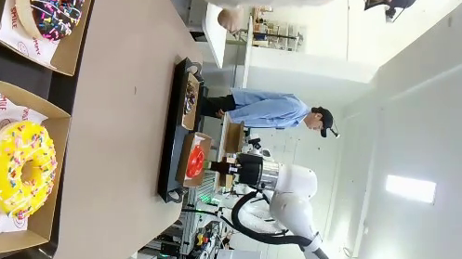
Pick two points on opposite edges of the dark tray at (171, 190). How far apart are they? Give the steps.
Real size ≈ 39.6 cm
Opposite edges: (171, 200), (192, 62)
Size in pixels = √((192 − 171)² + (200 − 62)²) = 140 px
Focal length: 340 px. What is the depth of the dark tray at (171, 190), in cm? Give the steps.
Distance = focal length × real size ÷ size in pixels = 340 × 39.6 ÷ 140 = 96.2 cm
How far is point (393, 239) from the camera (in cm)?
306.5
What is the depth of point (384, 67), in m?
3.883
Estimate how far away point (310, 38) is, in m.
4.175
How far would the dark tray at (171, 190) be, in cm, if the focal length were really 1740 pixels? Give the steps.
Distance = focal length × real size ÷ size in pixels = 1740 × 39.6 ÷ 140 = 492.2 cm
